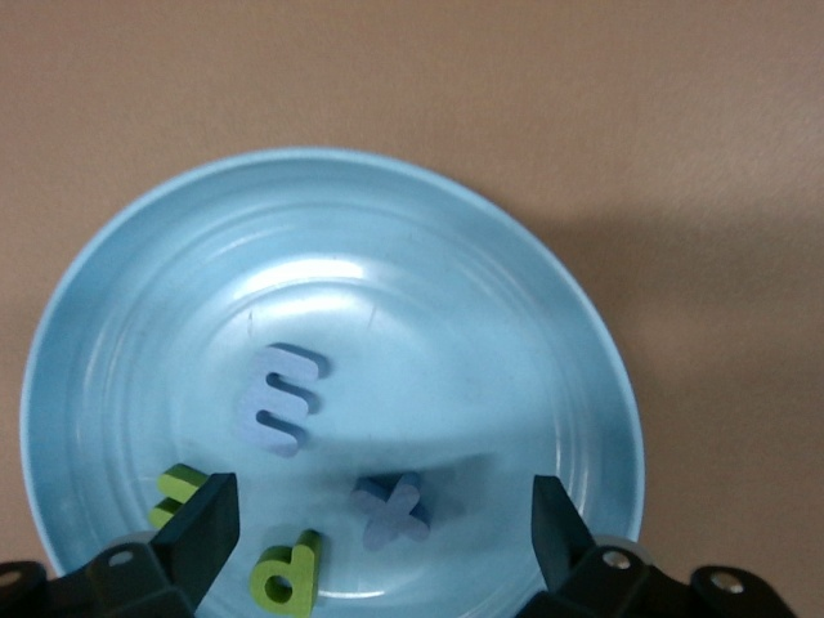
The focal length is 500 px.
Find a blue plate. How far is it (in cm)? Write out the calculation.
Position in the image: (425, 298)
Edge pixels: (23, 383), (628, 383)
Size in the image = 628 − 23 = 605 px
Physical size ≈ 18.7 cm
Distance from the camera = focal length × physical size ÷ size in the image = 500 × 18.7 ÷ 605 = 15.5 cm
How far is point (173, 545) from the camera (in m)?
0.115
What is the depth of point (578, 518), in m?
0.123
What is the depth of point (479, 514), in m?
0.173
